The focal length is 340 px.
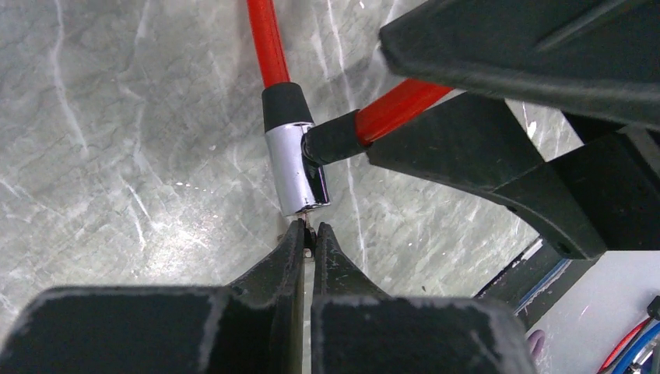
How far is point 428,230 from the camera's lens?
28.3 cm

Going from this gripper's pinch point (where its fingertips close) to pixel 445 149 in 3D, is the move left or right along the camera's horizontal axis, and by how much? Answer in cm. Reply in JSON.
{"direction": "right", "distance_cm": 6.4}

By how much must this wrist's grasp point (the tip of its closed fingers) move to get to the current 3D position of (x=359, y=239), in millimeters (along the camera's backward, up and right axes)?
(-103, -20, 29)

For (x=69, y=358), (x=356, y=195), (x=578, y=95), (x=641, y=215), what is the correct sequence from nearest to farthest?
(x=69, y=358) < (x=578, y=95) < (x=641, y=215) < (x=356, y=195)

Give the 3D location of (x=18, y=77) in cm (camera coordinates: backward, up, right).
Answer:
(-14.1, 4.7, -13.2)

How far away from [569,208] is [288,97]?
0.145 meters

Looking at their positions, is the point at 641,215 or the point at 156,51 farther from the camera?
the point at 156,51

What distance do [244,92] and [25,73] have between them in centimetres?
9.3

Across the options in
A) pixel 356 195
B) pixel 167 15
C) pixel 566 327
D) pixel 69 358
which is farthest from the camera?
pixel 566 327

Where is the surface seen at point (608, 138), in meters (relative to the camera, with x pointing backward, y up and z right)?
(-0.134, 0.021, 0.113)

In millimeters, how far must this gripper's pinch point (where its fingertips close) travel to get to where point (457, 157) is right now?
78

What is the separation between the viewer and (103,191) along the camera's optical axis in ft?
0.552

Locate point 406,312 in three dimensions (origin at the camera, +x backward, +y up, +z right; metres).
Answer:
(-0.033, -0.012, 0.008)

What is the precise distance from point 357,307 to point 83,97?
0.175m

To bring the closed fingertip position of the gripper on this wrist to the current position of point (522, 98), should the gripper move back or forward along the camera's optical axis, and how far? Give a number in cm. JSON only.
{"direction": "back", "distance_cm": 7.1}

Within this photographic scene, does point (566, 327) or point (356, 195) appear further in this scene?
point (566, 327)

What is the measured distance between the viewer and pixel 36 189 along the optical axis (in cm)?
15.6

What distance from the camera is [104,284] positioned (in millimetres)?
182

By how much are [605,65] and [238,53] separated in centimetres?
15.6

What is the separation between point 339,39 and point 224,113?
8.0cm

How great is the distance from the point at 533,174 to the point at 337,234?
129 mm

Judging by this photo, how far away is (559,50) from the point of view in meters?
0.074

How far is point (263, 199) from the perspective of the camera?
20.8 cm

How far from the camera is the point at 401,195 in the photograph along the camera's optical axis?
10.13 inches

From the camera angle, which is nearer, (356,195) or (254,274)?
(254,274)

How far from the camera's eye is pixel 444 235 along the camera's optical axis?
0.295m

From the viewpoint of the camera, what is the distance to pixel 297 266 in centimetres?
9.5
